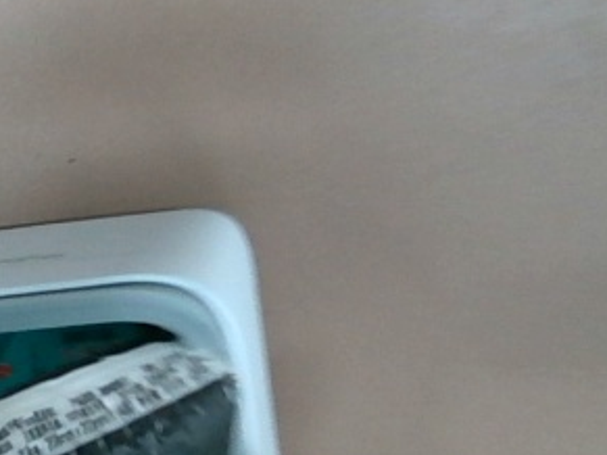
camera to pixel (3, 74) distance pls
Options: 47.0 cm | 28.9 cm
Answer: 28.9 cm
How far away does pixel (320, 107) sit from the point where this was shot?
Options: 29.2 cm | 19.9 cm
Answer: 29.2 cm
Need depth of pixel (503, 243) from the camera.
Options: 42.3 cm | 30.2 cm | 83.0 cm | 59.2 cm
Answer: 30.2 cm
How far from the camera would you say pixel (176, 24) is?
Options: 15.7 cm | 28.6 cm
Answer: 28.6 cm
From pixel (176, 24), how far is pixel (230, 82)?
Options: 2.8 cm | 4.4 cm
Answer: 2.8 cm
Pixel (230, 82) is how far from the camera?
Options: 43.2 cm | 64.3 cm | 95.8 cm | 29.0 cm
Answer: 29.0 cm
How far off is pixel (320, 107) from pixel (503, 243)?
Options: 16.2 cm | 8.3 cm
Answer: 8.3 cm
